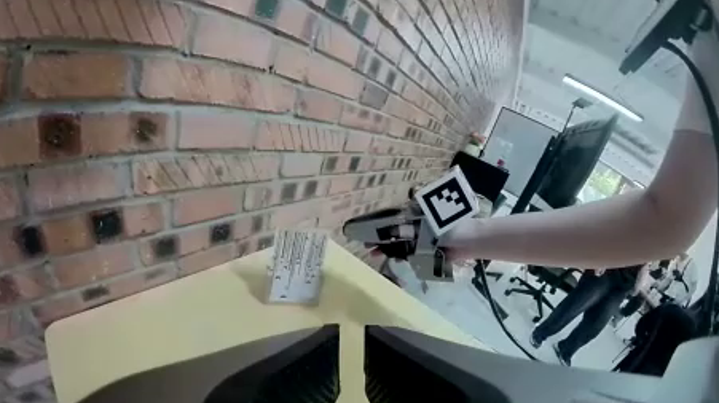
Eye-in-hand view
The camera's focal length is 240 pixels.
Prompt: How wide do my fingers need to spread to hold the card?
a: 0.7 in
b: 1.2 in
c: 2.0 in
d: 3.3 in
Response: d

Prompt: Give the depth of the card relative to the camera.
a: 15.7 in
b: 7.6 in
Response: a

